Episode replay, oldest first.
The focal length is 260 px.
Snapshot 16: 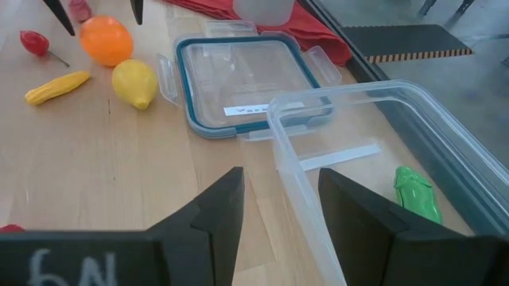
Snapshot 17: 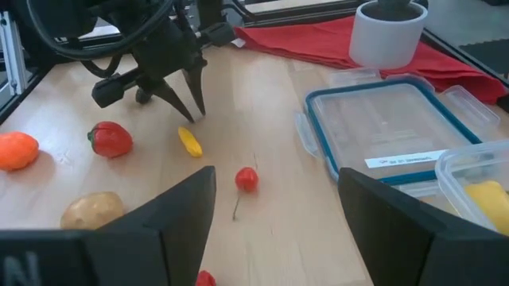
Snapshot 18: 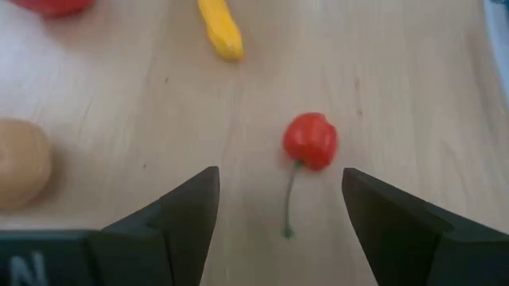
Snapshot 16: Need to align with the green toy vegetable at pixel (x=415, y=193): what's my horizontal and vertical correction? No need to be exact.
To line the gripper up with the green toy vegetable at pixel (x=415, y=193), it should move 0.13 meters right and 0.06 meters down.
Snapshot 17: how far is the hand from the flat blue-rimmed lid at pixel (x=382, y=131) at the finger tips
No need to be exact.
The flat blue-rimmed lid at pixel (x=382, y=131) sits 0.25 meters from the gripper's fingertips.
